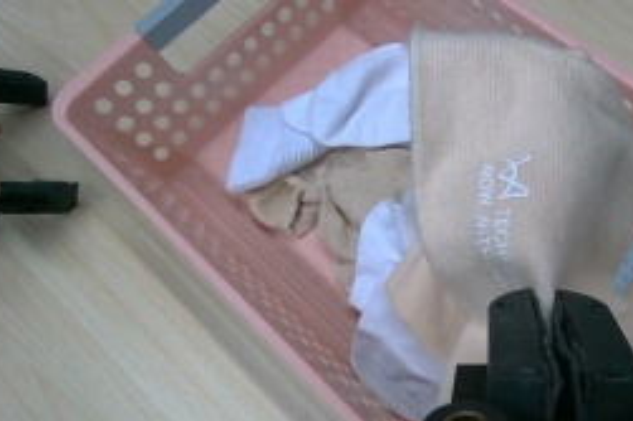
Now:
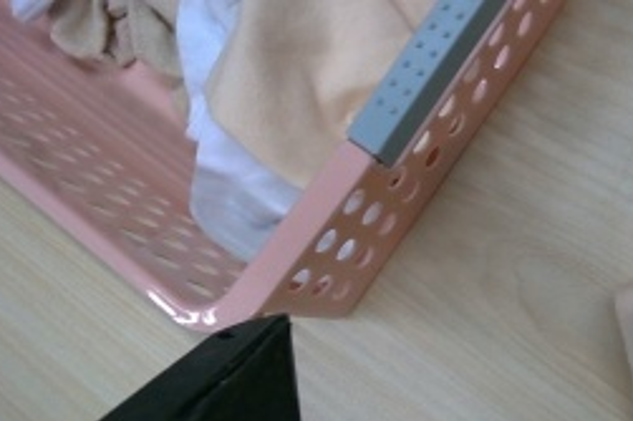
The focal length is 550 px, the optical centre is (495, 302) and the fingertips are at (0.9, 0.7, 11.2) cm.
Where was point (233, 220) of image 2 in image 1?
[377, 372]
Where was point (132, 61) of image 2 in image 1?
[305, 233]
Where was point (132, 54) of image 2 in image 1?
[309, 229]
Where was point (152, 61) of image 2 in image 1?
[332, 244]
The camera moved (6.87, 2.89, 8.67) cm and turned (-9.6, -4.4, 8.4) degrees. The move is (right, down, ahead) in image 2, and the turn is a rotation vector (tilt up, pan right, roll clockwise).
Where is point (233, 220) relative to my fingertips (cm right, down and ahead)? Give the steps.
Match in image 1: (377, 372)
Lens distortion: small
Without the rotation = (377, 372) rotated by (9.6, 4.4, -8.4) degrees = (426, 292)
Shift in x = 426 − 233 = 193 px
Pixels from centre = 426 − 495 = -69 px
Depth = (focal length × move right − pixels from centre × move ahead) ÷ shift = (550 × 6.87 − (-69) × 8.67) ÷ 193 = (3778.5 − (-598.23)) ÷ 193 = 4376.73 ÷ 193 = 22.7 cm
Right of the camera = (x − centre x) × depth ÷ focal length = (233 − 495) × 22.7 ÷ 550 = -10.8 cm
Down from the camera = (y − centre y) × depth ÷ focal length = (220 − 302) × 22.7 ÷ 550 = -3.4 cm
From the fingertips = (right, down, depth) − fingertips = (-10.8, -3.4, 22.7) − (0.9, 0.7, 11.2) = (-11.7, -4.1, 11.5) cm
Between the fingers? no
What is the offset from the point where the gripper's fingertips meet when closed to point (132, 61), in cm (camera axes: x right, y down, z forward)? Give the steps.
Match in image 1: (305, 233)
Lens distortion: small
Without the rotation = (305, 233) rotated by (9.6, 4.4, -8.4) degrees = (331, 166)
Shift in x = 331 − 132 = 199 px
Pixels from centre = 331 − 495 = -164 px
Depth = (focal length × move right − pixels from centre × move ahead) ÷ shift = (550 × 6.87 − (-164) × 8.67) ÷ 199 = (3778.5 − (-1421.88)) ÷ 199 = 5200.38 ÷ 199 = 26.1 cm
Right of the camera ≈ -17.4 cm
Down from the camera ≈ -11.6 cm
From the fingertips = (right, down, depth) − fingertips = (-17.4, -11.6, 26.1) − (0.9, 0.7, 11.2) = (-18.3, -12.3, 14.9) cm
Between the fingers? no
